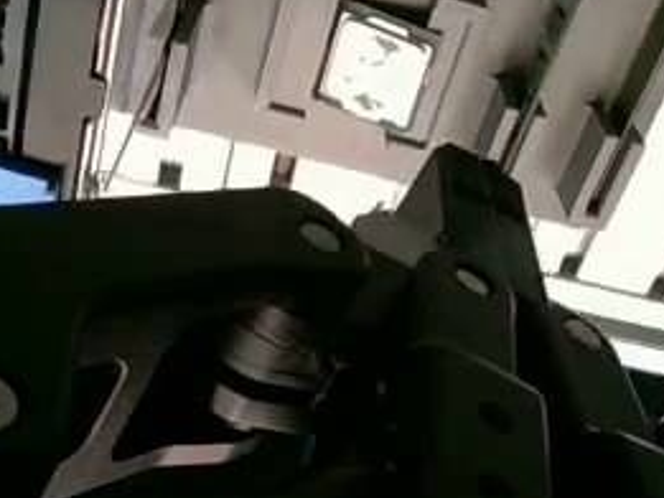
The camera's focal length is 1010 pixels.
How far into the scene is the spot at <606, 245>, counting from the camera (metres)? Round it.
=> 0.39 metres
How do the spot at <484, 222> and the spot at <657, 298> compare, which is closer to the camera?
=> the spot at <484, 222>
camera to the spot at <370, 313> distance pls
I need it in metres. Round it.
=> 0.11 metres
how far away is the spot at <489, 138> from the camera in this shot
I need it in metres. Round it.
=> 0.34 metres
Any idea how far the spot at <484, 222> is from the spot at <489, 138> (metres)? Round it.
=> 0.20 metres
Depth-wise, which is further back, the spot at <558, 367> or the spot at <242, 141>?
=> the spot at <242, 141>
